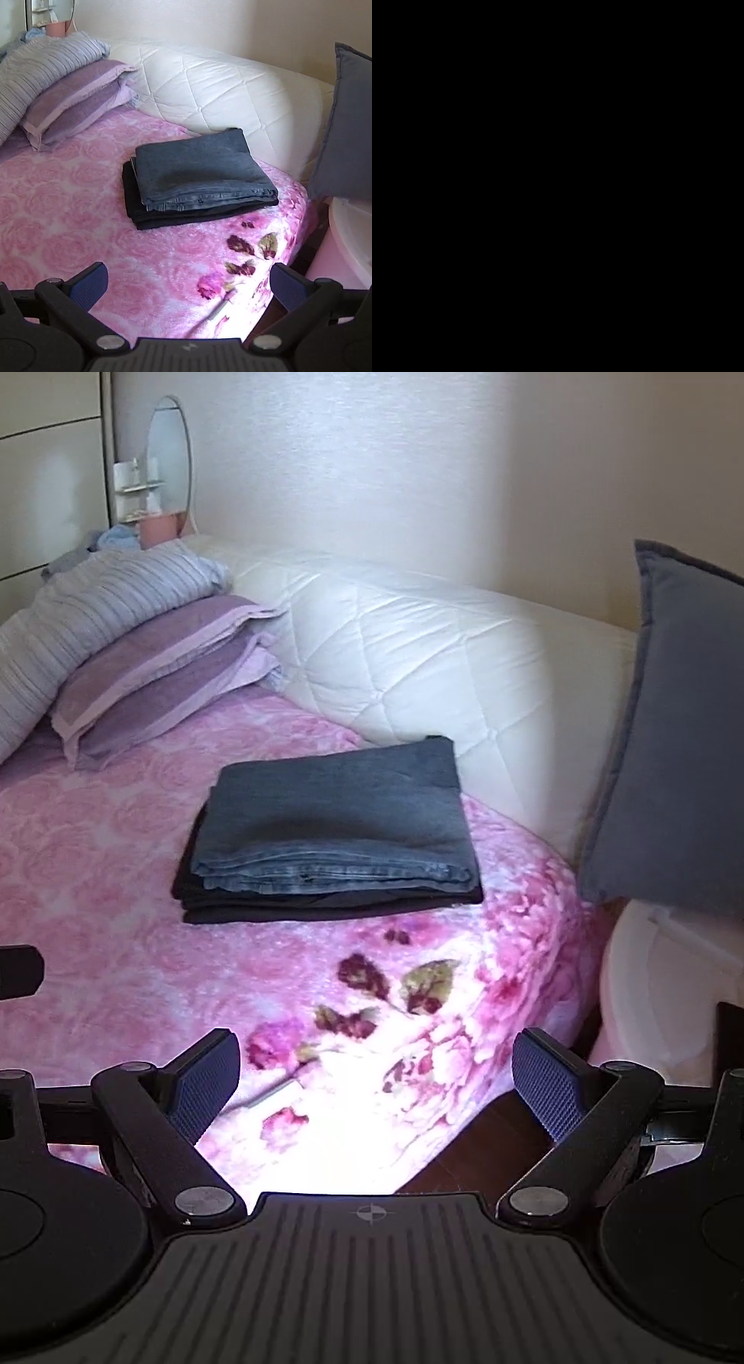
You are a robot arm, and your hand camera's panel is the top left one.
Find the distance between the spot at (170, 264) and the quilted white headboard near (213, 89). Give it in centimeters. 55.1cm
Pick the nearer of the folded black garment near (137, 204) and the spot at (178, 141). the folded black garment near (137, 204)
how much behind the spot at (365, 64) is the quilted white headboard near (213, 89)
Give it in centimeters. 28.9cm
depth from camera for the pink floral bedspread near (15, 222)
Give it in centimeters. 54.8cm
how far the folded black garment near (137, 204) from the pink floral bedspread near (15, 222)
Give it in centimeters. 31.1cm
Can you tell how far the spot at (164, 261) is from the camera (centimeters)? 49.5cm
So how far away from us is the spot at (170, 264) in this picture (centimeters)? 49.0cm
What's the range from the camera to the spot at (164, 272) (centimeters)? 47.6cm
